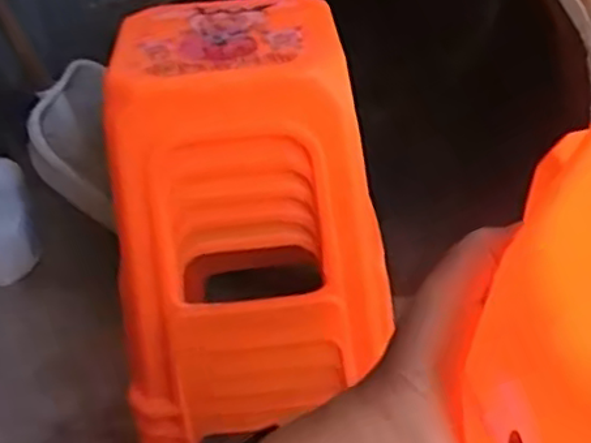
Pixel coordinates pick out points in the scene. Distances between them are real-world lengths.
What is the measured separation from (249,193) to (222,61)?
14.9 centimetres

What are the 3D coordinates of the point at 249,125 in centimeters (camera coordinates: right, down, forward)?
(-5.0, -10.4, 86.6)

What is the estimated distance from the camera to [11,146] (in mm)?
1584

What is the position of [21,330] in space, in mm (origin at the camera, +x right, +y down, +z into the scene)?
(-468, 186, 1372)

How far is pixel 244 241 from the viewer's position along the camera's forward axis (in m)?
0.940

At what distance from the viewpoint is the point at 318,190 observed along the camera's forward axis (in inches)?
35.23

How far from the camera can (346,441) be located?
1.131 ft

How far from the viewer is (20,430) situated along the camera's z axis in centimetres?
126.1

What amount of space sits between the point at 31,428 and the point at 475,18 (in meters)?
1.137

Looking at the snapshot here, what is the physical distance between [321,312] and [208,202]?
0.644ft

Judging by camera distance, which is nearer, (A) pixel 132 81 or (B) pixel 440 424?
(B) pixel 440 424

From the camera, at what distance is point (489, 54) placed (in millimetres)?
1690

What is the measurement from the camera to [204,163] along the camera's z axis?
88.0cm

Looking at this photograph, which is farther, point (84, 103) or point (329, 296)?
point (84, 103)

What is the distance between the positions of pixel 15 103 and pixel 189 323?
0.821m

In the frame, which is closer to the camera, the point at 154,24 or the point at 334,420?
the point at 334,420

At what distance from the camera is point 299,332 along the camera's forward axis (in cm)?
97.1

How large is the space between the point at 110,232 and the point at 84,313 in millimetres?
174

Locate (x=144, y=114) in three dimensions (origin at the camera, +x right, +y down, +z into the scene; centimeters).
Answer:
(-16.1, -11.5, 85.2)

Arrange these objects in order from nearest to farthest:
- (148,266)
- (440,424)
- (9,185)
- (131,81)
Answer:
(440,424) → (131,81) → (148,266) → (9,185)

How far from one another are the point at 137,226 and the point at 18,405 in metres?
0.565

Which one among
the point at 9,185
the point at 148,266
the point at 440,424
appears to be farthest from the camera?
the point at 9,185

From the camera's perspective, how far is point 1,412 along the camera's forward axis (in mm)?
1295
